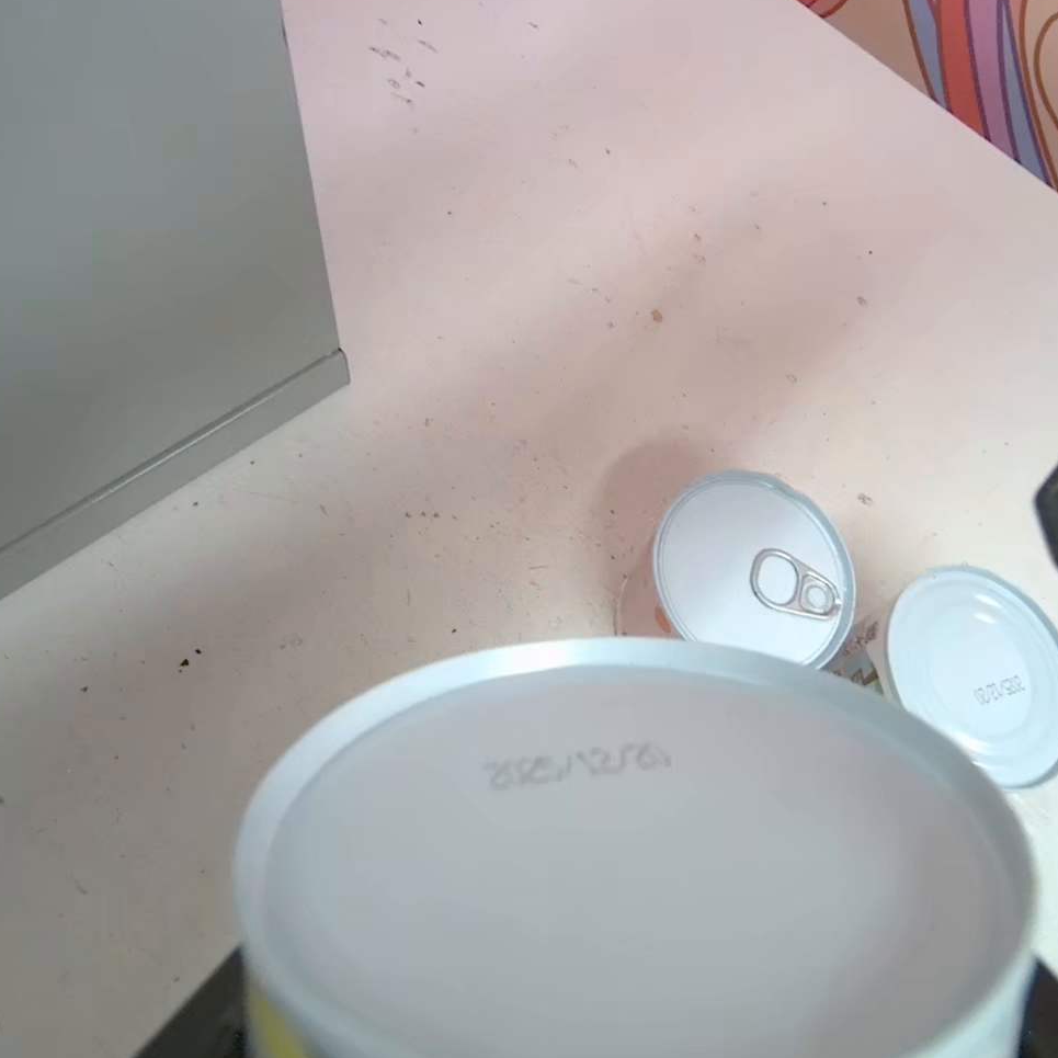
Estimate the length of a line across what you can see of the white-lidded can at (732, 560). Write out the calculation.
Physical size ≈ 7.7 cm
Edges: (648, 547), (854, 581)
Size in the image = √((854 − 648)² + (581 − 547)²) = 209 px
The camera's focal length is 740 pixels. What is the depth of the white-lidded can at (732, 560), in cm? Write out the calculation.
Depth = focal length × physical size / size in the image = 740 × 7.7 / 209 = 27.3 cm
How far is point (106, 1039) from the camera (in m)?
0.213
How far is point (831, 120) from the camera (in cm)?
49.9
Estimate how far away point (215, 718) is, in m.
0.256
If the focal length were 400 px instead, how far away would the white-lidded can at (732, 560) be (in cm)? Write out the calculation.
Depth = focal length × physical size / size in the image = 400 × 7.7 / 209 = 14.7 cm
